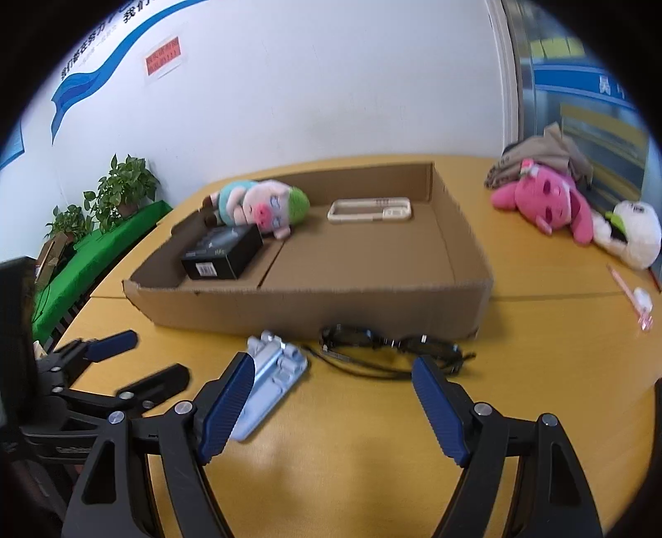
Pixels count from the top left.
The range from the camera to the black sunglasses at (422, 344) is 19 cm.
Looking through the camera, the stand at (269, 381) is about 21 cm away.
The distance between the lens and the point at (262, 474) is 16 cm.
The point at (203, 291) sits 22 cm from the camera.
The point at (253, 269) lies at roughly 37 cm from the camera.
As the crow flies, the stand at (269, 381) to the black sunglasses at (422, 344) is 14 cm.
